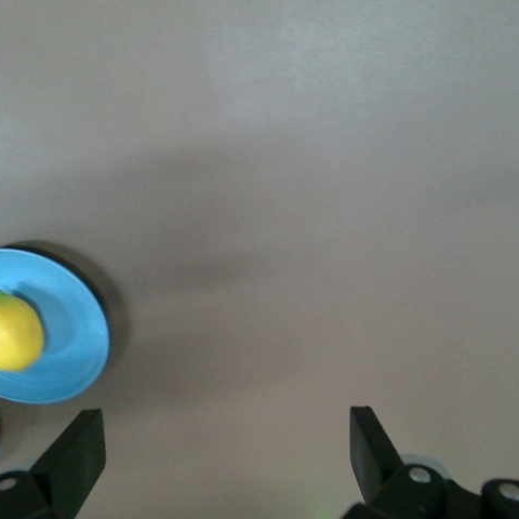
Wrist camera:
Right now, the lemon is 36 cm from the gripper tips.
The lateral offset of the blue plate at [71, 362] from the gripper fingertips is 20 cm left.
